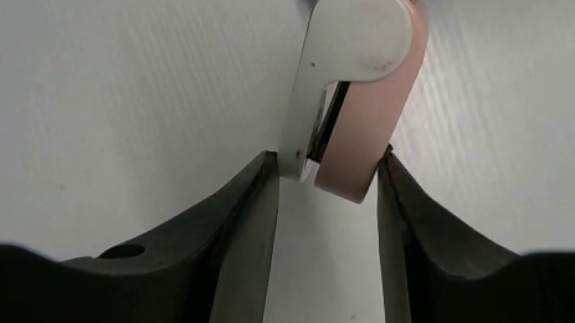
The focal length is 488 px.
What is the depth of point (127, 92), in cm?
28.8
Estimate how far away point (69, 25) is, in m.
0.287
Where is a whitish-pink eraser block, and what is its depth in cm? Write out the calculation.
Pixel: (355, 83)
Edge pixels: (299, 63), (406, 100)
Size in pixels = sqrt((406 - 299)**2 + (100 - 63)**2) = 113 px
Real size ~ 3.0 cm
Distance = focal length * real size / size in pixels = 488 * 3.0 / 113 = 13.0 cm
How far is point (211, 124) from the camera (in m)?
0.290
